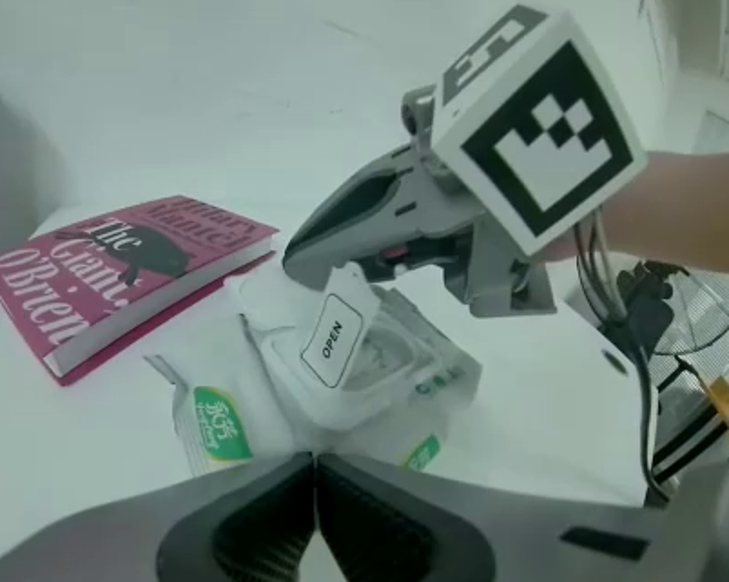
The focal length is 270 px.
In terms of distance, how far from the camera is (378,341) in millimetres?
162

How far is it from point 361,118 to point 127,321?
1.562ft

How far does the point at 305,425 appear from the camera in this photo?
0.10 meters

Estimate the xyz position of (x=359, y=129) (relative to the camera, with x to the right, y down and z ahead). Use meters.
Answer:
(0.000, -0.289, 0.461)

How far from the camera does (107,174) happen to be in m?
0.28

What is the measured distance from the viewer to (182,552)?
3.1cm

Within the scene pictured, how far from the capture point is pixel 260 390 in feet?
0.36

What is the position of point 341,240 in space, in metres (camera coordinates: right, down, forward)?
(-0.013, -0.029, 0.156)

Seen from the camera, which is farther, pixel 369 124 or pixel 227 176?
pixel 369 124

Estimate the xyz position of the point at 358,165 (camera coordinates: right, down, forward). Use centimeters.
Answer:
(-0.7, -23.6, 49.9)

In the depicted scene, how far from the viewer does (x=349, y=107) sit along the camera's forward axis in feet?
1.41

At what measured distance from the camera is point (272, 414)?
0.10 metres

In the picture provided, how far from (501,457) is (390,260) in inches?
6.14

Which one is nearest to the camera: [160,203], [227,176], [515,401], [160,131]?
[515,401]

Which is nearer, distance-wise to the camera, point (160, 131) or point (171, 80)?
point (171, 80)

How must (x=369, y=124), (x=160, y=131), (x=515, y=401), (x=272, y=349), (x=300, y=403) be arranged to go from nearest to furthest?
(x=300, y=403) → (x=272, y=349) → (x=515, y=401) → (x=160, y=131) → (x=369, y=124)

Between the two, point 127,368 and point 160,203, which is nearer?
point 127,368

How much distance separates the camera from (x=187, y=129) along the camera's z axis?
317 millimetres

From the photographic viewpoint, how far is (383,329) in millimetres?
175

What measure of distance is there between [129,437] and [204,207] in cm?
27.4

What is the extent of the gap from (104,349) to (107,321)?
0.083ft

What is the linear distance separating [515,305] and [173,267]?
9.22 inches

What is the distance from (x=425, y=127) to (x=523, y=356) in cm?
25.4
